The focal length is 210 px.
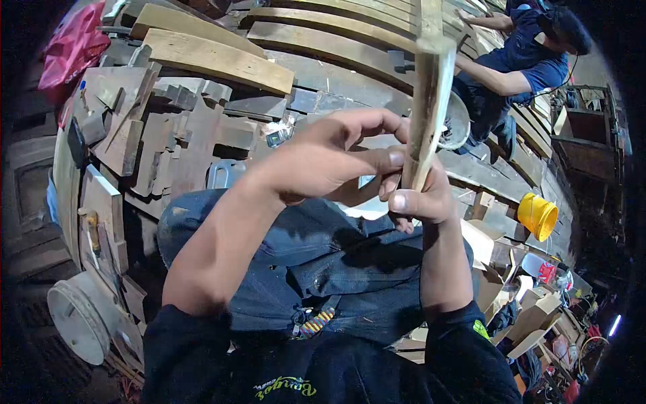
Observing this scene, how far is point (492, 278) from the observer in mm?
490

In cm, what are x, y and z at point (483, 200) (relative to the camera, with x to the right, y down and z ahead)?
(93.0, -3.7, 90.7)

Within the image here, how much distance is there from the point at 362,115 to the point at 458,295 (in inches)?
11.09

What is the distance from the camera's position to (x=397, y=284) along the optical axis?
0.361 meters

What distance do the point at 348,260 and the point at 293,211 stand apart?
0.149 metres

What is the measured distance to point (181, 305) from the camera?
179 mm

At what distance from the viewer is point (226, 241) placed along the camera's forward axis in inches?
7.16

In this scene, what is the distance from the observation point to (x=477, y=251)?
0.544 m

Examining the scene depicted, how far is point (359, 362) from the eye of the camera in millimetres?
366

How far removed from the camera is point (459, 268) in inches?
9.14

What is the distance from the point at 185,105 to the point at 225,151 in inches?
12.55

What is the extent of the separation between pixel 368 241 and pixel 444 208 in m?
0.238

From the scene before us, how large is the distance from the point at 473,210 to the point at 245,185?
1.216 metres

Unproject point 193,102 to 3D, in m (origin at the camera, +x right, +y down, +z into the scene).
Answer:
(-0.346, -0.283, 0.436)

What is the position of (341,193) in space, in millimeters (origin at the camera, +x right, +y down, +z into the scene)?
(22, -14, 219)

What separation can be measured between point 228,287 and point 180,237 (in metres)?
0.090

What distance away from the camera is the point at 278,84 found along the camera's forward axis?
0.731 meters

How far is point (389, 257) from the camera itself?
0.380 metres
